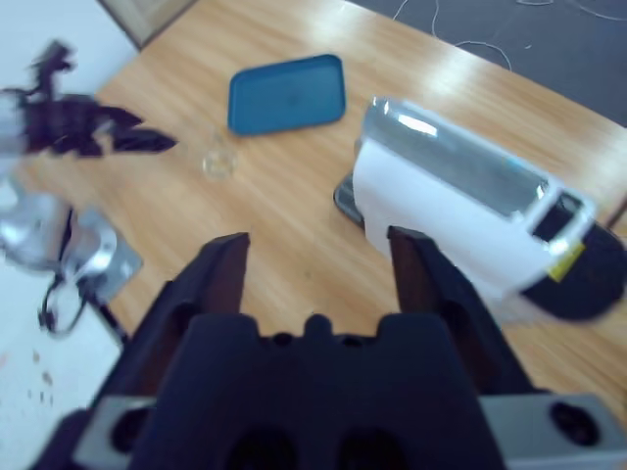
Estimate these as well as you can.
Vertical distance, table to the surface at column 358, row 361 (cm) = 39.5
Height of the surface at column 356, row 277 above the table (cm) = 0.0
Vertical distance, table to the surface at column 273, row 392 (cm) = 40.1
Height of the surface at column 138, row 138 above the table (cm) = 20.7
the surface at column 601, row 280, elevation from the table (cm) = 16.7
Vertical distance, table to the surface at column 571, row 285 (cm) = 16.6
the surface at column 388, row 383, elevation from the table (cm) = 39.7
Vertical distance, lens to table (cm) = 45.0
